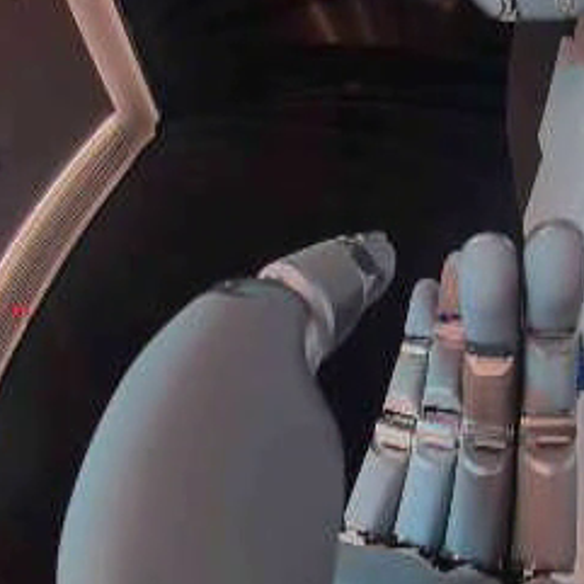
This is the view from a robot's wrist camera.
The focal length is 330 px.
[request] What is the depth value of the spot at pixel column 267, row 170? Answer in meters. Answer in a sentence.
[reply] That's 1.063 m.
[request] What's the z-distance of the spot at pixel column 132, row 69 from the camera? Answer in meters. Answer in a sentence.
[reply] Its depth is about 1.440 m.
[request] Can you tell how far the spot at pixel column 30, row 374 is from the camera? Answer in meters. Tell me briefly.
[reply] Approximately 0.979 m.
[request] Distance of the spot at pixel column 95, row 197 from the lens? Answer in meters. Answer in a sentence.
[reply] I'd say 1.319 m.
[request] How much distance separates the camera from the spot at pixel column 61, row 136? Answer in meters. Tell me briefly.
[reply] Somewhere near 1.243 m.
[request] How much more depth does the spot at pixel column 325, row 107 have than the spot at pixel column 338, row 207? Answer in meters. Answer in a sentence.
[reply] The spot at pixel column 325, row 107 is 0.257 m farther back.
